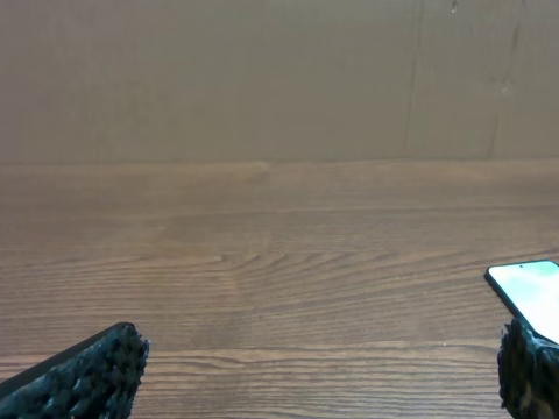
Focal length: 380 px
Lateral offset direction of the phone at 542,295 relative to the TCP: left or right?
The phone at 542,295? right.
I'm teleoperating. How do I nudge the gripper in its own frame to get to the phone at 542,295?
It's 19.3 cm right, 14.4 cm down and 19.9 cm forward.
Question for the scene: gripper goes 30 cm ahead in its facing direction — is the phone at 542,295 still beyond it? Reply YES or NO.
NO
